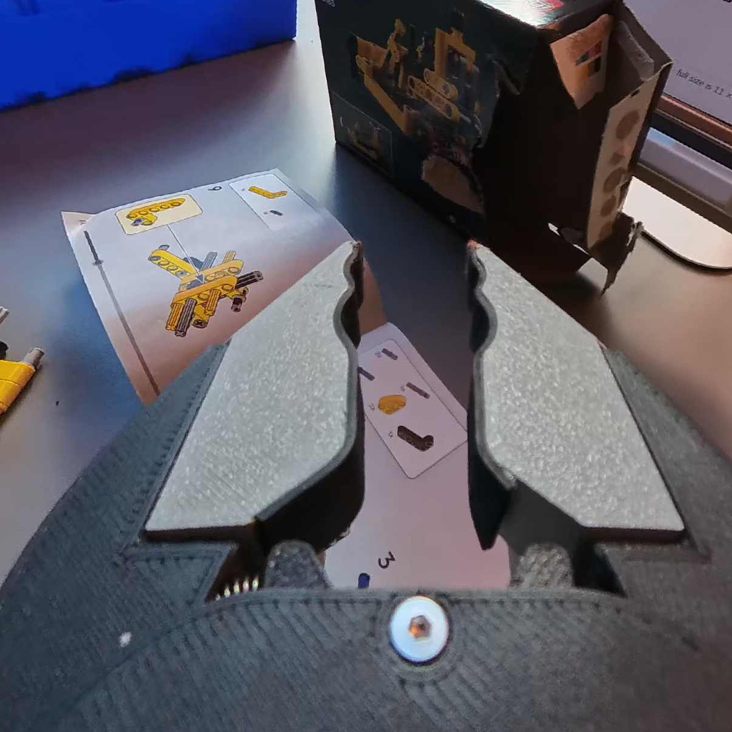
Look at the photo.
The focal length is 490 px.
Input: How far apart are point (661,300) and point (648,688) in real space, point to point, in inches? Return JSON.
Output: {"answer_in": 9.3}
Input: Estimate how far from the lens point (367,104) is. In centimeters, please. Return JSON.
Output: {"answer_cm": 24.9}
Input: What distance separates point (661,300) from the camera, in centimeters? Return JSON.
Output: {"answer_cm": 23.6}
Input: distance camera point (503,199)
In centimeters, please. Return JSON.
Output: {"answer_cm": 21.9}
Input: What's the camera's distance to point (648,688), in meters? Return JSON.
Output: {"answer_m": 0.048}
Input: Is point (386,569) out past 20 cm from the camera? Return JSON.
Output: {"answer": false}
